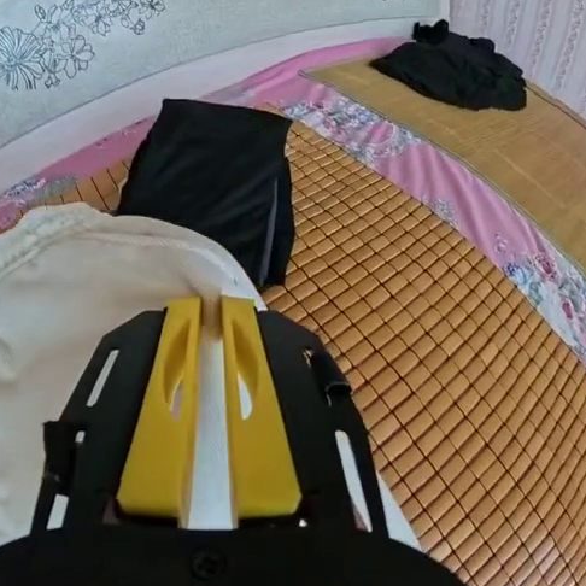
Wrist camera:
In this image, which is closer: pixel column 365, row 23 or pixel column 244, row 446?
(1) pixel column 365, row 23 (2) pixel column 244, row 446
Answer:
(2)
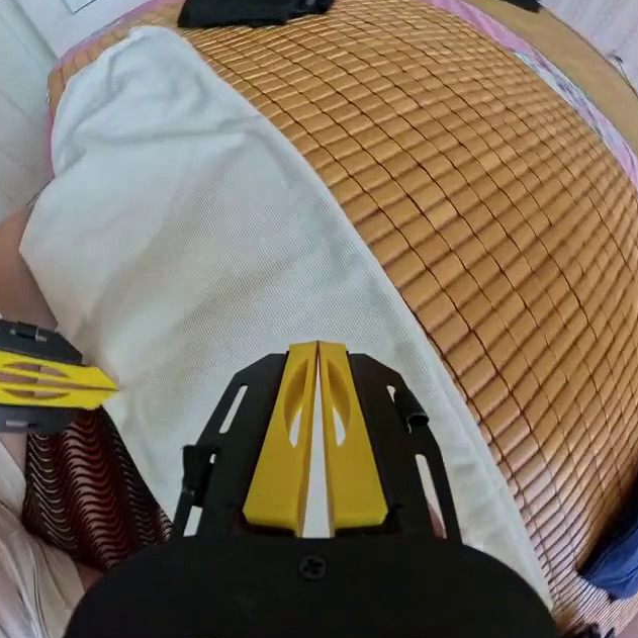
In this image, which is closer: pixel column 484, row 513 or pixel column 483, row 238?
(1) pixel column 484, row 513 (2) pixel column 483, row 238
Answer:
(1)
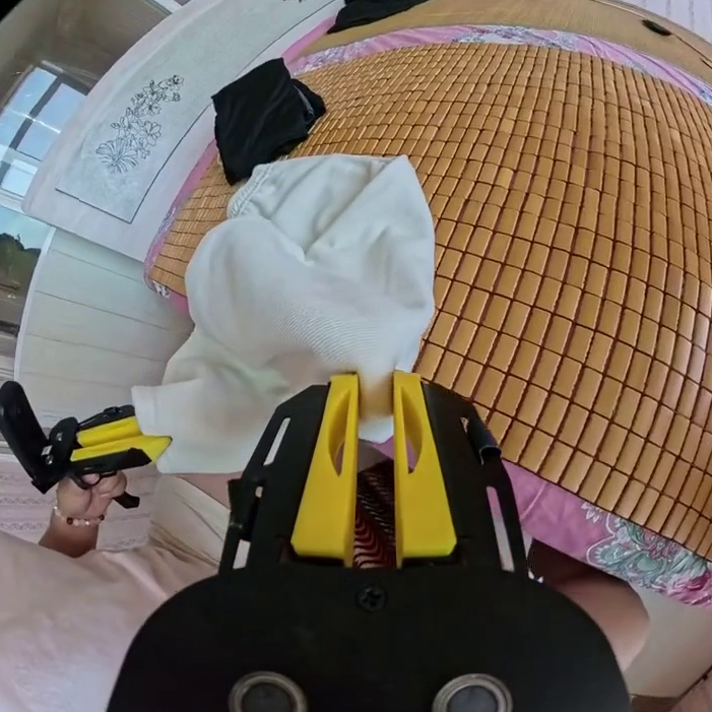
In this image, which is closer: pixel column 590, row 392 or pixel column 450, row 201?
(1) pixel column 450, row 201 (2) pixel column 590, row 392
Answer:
(2)
